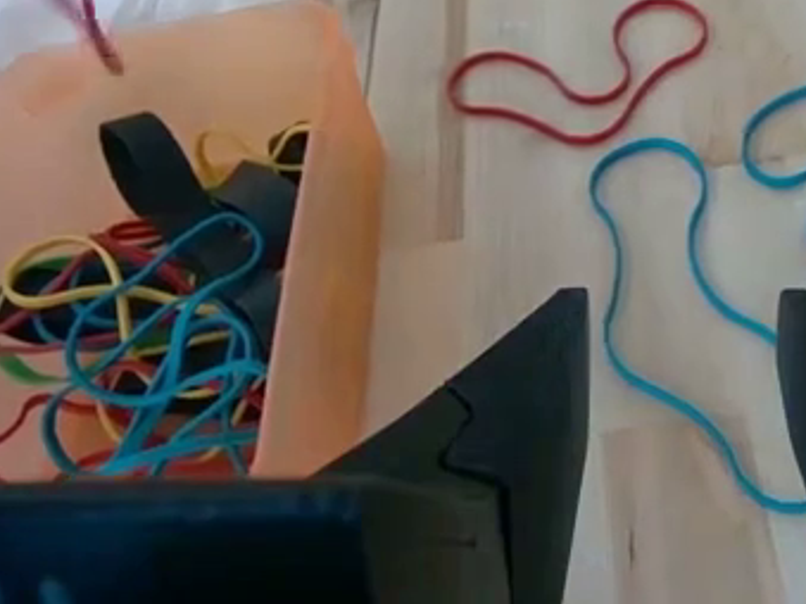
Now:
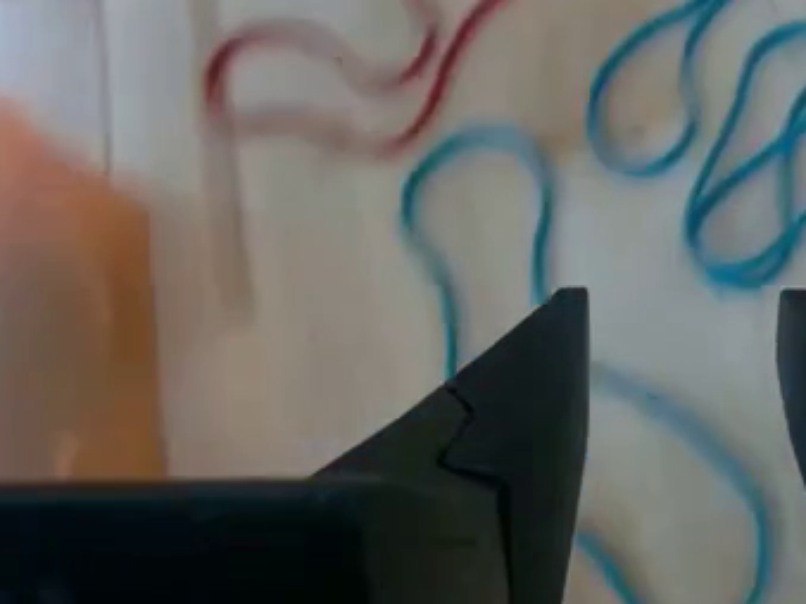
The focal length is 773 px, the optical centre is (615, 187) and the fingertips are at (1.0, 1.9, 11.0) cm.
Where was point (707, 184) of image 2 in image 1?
out of view
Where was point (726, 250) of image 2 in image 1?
out of view
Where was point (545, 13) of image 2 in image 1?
[716, 75]
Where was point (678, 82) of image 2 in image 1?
out of view
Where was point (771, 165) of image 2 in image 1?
out of view
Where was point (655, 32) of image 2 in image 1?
[799, 97]
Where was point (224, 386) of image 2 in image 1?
[430, 277]
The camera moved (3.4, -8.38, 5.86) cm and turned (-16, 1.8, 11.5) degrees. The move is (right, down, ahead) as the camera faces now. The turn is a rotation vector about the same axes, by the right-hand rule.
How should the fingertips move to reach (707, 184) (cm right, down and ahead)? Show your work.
Same point in image 1: out of view, so can't triangulate
Depth ~ 20.3 cm
Right of the camera = (x - centre x) * depth / focal length = (707 - 615) * 20.3 / 773 = 2.4 cm
Down from the camera = (y - centre y) * depth / focal length = (184 - 187) * 20.3 / 773 = -0.1 cm
From the fingertips = (right, down, depth) - fingertips = (2.4, -0.1, 20.3) - (1.0, 1.9, 11.0) = (1.4, -2.0, 9.3) cm
Between the fingers? no
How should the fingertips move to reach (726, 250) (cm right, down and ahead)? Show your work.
Same point in image 1: out of view, so can't triangulate
Depth ~ 19.6 cm
Right of the camera = (x - centre x) * depth / focal length = (726 - 615) * 19.6 / 773 = 2.8 cm
Down from the camera = (y - centre y) * depth / focal length = (250 - 187) * 19.6 / 773 = 1.6 cm
From the fingertips = (right, down, depth) - fingertips = (2.8, 1.6, 19.6) - (1.0, 1.9, 11.0) = (1.8, -0.3, 8.6) cm
Between the fingers? no
